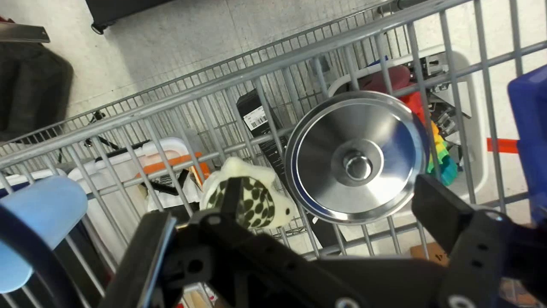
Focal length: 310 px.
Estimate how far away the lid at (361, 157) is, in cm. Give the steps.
Physical span ≈ 9.0 cm
Edge pixels: (284, 157), (426, 157)
Apparent span = 426 − 284 = 142 px
Depth = focal length × physical span / apparent span = 310 × 9.0 / 142 = 19.6 cm
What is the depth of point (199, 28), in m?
0.901
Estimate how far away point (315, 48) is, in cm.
22.0
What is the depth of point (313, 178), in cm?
21.8
